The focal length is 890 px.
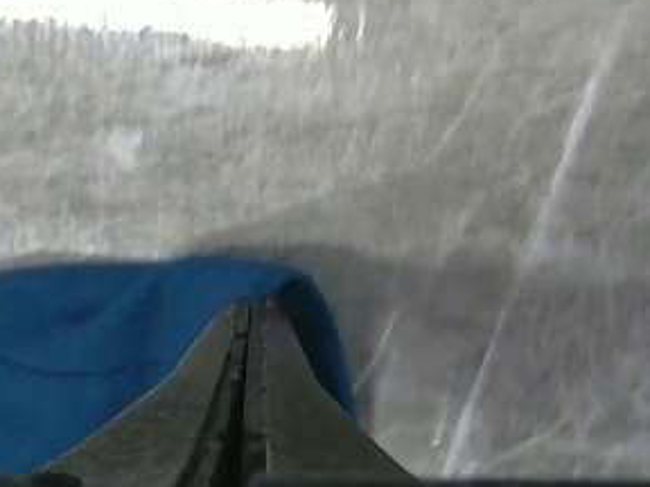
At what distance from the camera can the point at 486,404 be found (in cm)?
16.5

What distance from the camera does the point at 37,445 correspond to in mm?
193

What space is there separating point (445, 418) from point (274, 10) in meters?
0.081

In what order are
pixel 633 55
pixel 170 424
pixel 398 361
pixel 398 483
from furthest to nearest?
1. pixel 398 361
2. pixel 633 55
3. pixel 170 424
4. pixel 398 483

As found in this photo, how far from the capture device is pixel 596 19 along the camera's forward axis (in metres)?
0.143

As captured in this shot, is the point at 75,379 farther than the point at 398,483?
Yes

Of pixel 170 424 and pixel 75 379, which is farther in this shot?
pixel 75 379

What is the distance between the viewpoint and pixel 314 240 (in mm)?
165

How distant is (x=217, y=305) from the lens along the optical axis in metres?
0.172

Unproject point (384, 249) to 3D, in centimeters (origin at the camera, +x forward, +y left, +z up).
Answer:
(16.2, -1.1, -0.1)

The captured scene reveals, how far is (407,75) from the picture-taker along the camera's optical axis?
0.502 feet

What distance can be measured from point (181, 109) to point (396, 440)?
0.075 m

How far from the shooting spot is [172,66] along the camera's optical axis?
0.163 metres

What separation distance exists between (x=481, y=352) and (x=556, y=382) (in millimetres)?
14

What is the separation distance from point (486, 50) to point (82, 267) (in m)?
0.090

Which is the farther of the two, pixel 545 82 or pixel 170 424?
pixel 545 82

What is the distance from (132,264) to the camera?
17.6 cm

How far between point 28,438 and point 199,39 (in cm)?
9.6

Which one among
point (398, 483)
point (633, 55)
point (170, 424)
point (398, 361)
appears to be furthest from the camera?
point (398, 361)

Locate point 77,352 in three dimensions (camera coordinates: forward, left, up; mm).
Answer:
(183, 52, -23)

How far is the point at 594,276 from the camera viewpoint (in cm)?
15.4

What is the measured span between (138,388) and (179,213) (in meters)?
0.039

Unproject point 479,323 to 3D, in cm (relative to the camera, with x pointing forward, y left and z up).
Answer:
(16.1, -2.8, -1.4)
